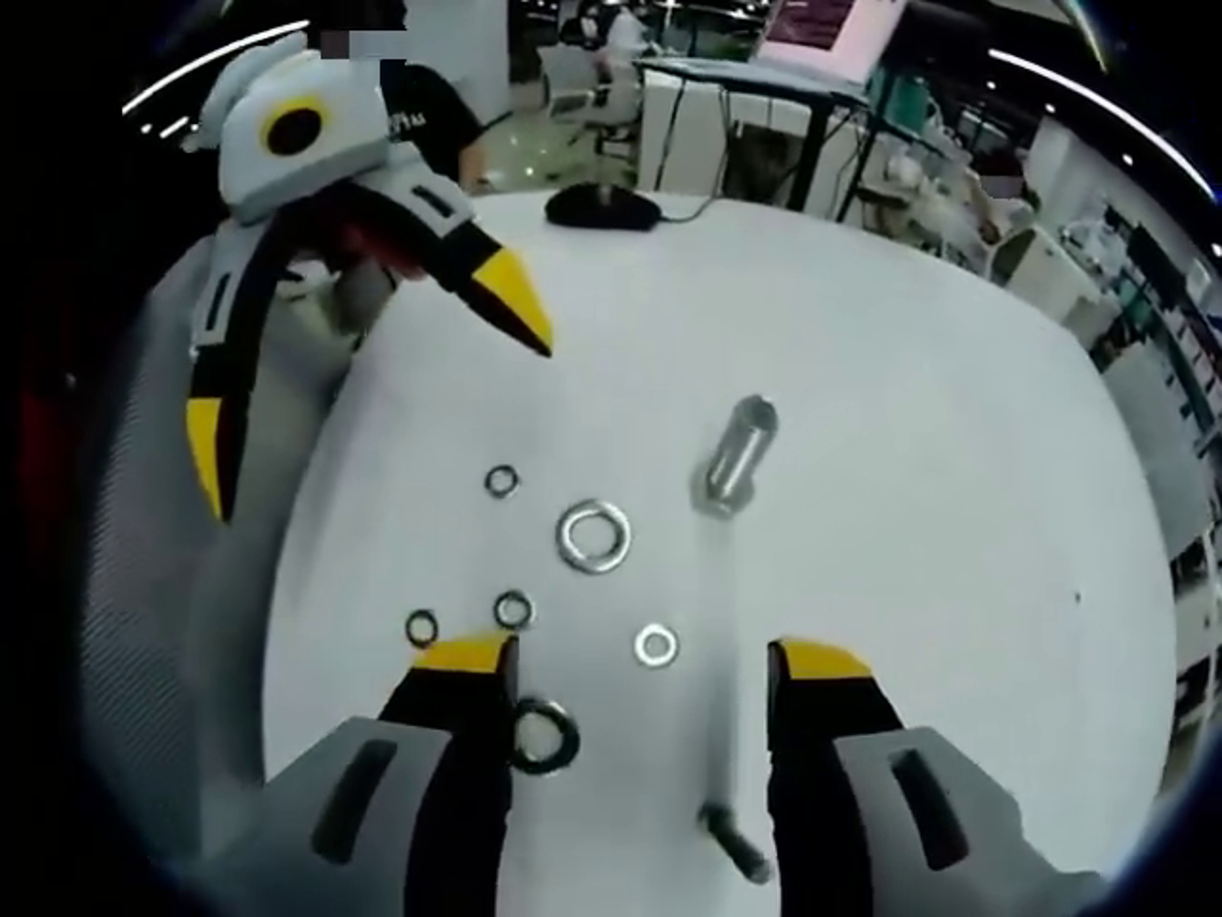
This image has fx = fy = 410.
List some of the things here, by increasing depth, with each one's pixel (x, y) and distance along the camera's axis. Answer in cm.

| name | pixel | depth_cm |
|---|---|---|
| metal washer | [550, 711] | 14.7 |
| metal washer | [514, 597] | 17.2 |
| silver metal bolt | [726, 486] | 18.0 |
| metal washer | [608, 511] | 19.4 |
| metal washer | [503, 480] | 20.2 |

